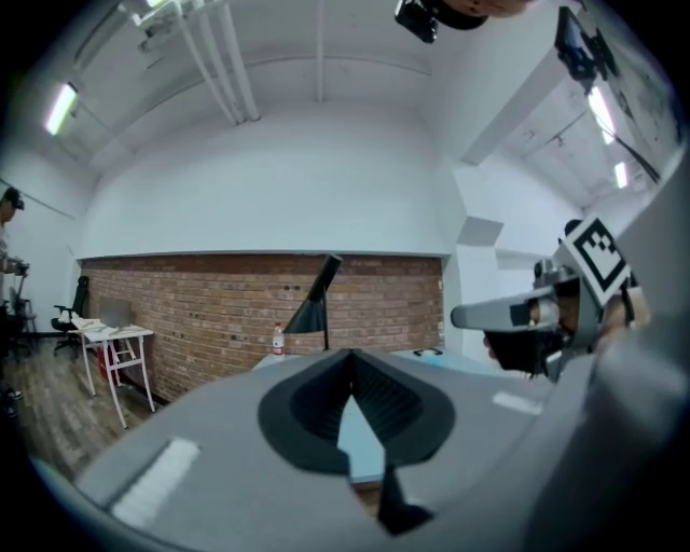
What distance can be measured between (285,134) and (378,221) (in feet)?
3.558

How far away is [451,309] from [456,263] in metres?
0.327

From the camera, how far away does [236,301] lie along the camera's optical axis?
97.0 cm

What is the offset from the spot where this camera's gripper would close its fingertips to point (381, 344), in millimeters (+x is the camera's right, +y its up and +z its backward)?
(225, -425, -899)

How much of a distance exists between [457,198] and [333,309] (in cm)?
109.9

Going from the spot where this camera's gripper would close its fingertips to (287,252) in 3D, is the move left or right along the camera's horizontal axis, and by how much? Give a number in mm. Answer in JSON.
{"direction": "left", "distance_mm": 375}

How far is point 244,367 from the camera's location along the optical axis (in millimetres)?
907

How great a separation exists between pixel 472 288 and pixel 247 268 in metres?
1.526

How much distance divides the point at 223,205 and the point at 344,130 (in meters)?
1.118

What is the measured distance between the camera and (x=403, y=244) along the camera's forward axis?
3.259 ft

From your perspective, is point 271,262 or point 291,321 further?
point 271,262

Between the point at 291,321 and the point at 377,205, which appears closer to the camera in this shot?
the point at 291,321

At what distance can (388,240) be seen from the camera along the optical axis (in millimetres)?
987

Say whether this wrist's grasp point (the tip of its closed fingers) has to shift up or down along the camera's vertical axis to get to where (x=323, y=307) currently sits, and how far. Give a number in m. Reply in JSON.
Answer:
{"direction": "down", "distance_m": 0.050}

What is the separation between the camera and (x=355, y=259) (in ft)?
3.565

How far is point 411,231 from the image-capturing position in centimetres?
101.4

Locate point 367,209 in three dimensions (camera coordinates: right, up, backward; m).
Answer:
(0.137, 0.406, -1.006)

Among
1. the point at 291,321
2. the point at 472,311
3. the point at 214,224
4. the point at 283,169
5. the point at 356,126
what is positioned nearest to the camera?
the point at 472,311

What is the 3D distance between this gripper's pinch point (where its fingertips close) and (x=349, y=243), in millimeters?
883

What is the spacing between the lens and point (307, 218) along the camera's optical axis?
3.154 ft

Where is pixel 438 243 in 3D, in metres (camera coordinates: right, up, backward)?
(0.635, 0.202, -1.022)

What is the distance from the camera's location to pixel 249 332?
950 mm

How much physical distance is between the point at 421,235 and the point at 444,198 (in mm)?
366

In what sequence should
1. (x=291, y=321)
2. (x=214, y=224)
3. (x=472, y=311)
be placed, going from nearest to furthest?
(x=472, y=311) → (x=291, y=321) → (x=214, y=224)

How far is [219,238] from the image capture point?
0.886 metres

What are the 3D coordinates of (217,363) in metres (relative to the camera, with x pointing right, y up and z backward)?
(-0.916, -0.654, -0.886)
